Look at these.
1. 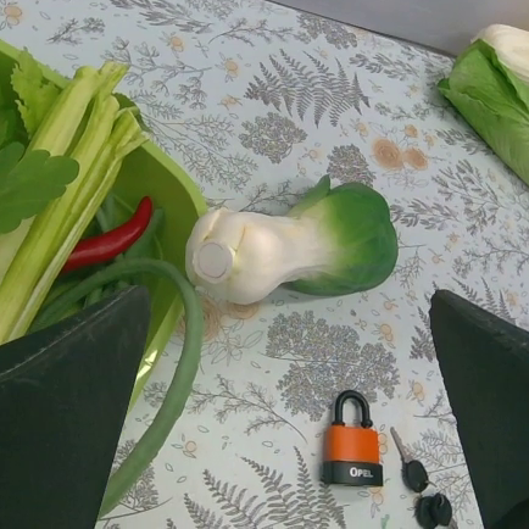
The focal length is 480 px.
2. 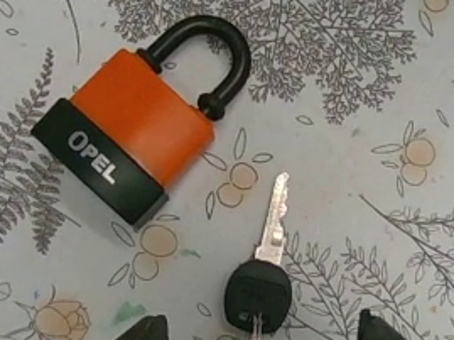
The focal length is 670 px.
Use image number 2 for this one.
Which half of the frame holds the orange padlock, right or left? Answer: left
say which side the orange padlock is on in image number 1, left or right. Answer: right
